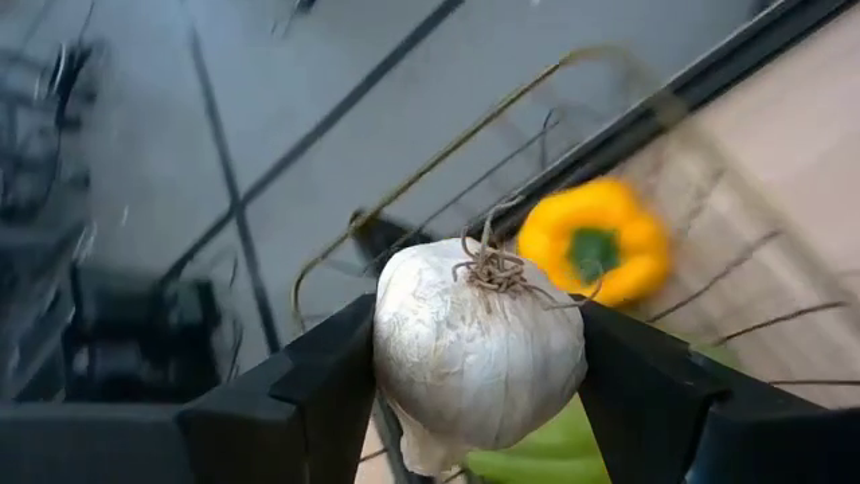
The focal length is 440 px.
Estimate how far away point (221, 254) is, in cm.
196.2
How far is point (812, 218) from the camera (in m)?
0.235
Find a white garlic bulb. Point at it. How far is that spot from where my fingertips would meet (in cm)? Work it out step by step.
Where the fingertips would meet: at (473, 323), depth ≈ 11.0 cm
White garlic bulb: at (479, 354), depth ≈ 7.5 cm
Forward = object depth − fingertip depth = 7.5 − 11.0 = -3.5 cm
Right of the fingertips ≈ -0.2 cm
Down from the fingertips ≈ -0.1 cm
Total distance = √(forward² + right² + down²) = √((-3.5)² + (-0.2)² + (-0.1)²) = 3.5 cm
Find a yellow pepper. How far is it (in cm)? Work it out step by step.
Location: (589, 226)
Edges: (547, 196), (655, 290)
Span in the image = √((655 − 547)² + (290 − 196)²) = 143 px
Real span ≈ 7.2 cm
Depth = focal length × real span ÷ span in the image = 440 × 7.2 ÷ 143 = 22.2 cm
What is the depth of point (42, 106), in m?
3.081
